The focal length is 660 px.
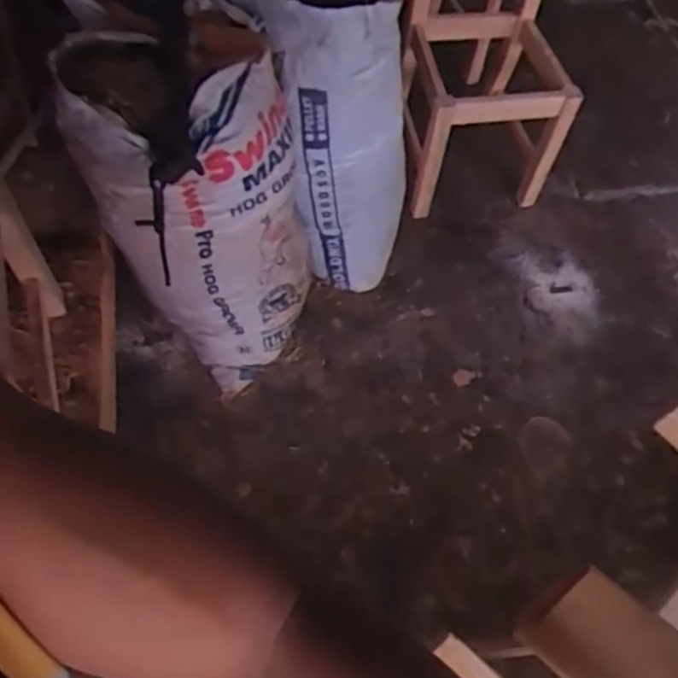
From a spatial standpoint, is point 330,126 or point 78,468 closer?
point 78,468

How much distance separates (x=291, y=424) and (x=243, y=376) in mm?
181

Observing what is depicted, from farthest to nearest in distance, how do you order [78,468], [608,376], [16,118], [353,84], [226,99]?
[608,376] → [16,118] → [353,84] → [226,99] → [78,468]

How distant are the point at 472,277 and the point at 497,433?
528 mm

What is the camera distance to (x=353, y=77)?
4.508 ft

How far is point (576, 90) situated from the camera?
1841 mm

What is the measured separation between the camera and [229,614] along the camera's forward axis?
0.932 ft

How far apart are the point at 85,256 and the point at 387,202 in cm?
84.9

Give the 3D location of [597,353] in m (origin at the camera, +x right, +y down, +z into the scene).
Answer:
(0.734, 0.040, 1.883)

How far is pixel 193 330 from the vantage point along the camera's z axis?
1706 millimetres

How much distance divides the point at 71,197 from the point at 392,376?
92.6 centimetres

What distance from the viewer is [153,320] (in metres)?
1.852

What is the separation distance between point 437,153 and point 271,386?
33.56 inches

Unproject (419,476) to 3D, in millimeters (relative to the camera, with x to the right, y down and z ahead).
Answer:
(204, 347, 1677)

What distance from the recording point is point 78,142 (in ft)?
4.058

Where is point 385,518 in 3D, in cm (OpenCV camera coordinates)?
(11.3, 43.7, 161.0)

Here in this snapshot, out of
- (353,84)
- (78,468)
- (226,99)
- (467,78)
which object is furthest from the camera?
(467,78)

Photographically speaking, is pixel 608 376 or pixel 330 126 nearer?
pixel 330 126

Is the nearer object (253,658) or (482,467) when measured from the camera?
(253,658)

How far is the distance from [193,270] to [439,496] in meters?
0.812

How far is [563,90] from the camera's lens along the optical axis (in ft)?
5.974

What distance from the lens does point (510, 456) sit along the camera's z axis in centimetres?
171.2

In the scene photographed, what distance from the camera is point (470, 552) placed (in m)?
1.601
